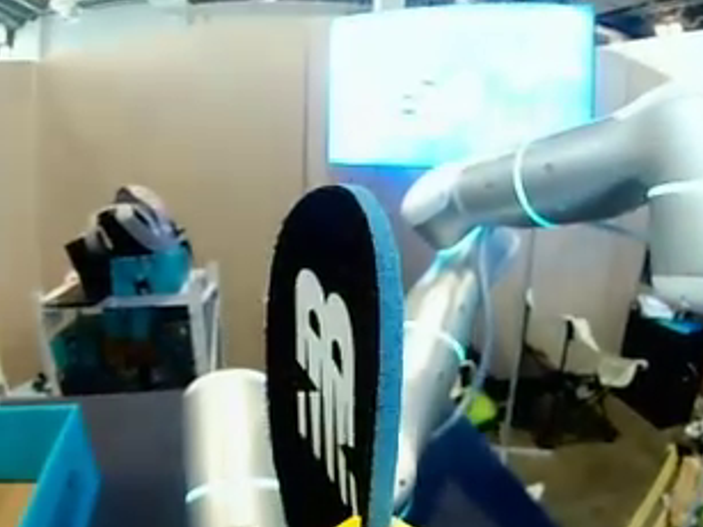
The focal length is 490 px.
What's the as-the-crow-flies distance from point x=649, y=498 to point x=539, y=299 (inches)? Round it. approx. 43 inches
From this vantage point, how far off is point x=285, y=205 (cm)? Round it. approx. 222 centimetres
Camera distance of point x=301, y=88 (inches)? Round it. approx. 83 inches
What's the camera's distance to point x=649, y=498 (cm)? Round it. approx. 155 centimetres
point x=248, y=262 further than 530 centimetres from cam no
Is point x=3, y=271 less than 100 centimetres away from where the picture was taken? no
